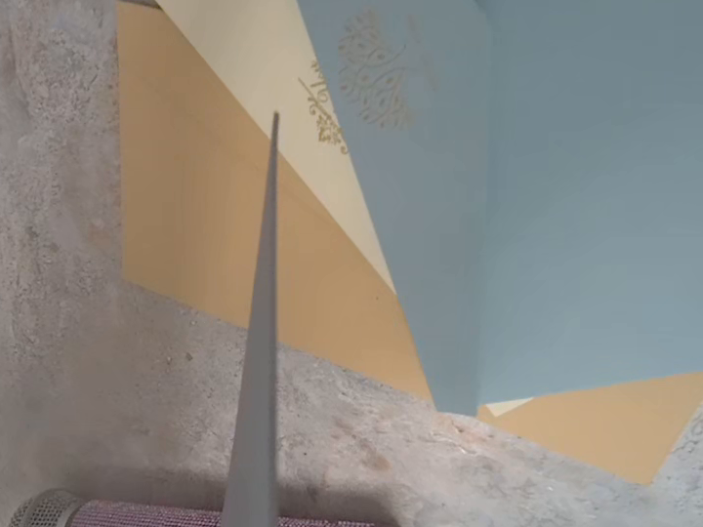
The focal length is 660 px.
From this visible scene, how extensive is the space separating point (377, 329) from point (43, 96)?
0.542 feet

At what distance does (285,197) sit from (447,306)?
2.72 inches

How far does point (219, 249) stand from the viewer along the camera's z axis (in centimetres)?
26.6

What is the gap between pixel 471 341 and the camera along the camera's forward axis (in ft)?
0.790

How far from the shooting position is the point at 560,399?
9.65 inches

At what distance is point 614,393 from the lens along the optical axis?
9.37 inches

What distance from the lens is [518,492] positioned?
0.269m

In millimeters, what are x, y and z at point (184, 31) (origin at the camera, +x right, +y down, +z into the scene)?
(-61, -75, 231)

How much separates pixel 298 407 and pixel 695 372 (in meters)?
0.148

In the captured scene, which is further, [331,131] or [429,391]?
[429,391]

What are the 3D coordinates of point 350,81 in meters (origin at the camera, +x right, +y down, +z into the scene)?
(-0.003, -0.053, 0.216)

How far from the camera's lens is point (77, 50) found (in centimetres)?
24.9

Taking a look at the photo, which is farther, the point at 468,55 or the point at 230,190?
the point at 230,190

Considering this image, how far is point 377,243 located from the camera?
241 mm

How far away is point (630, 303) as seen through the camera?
0.220 m

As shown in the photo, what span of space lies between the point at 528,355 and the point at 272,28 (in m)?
0.134

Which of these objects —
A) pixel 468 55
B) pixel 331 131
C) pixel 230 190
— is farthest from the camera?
pixel 230 190

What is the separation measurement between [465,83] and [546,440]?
0.126m

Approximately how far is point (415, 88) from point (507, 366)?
9.6cm

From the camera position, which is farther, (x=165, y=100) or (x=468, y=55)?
(x=165, y=100)

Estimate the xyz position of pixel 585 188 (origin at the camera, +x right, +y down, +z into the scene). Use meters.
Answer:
(0.066, -0.019, 0.212)

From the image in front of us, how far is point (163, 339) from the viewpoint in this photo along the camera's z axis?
0.985 feet

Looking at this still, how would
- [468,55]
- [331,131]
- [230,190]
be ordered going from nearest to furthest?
[468,55] → [331,131] → [230,190]
